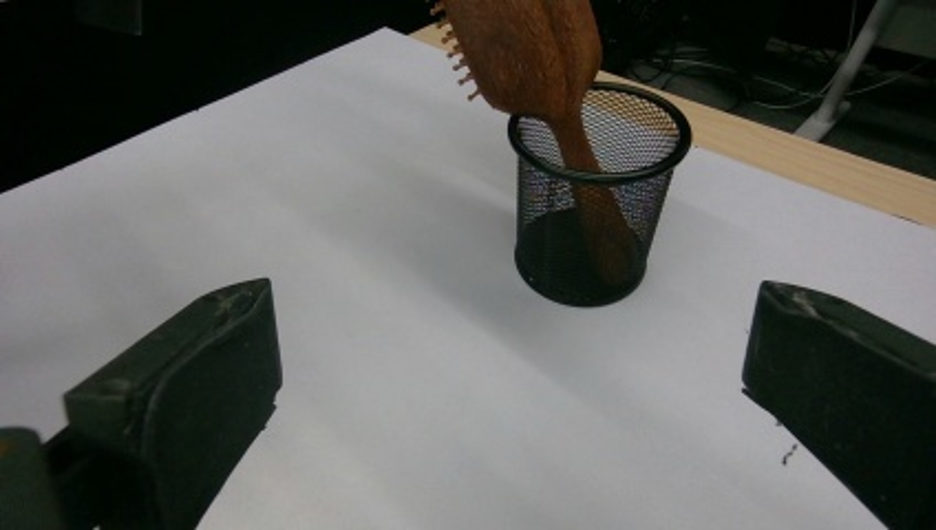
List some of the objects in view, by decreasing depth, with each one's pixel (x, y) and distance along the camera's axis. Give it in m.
black mesh pen holder: [583, 239], 0.248 m
brown wooden hairbrush: [526, 58], 0.229 m

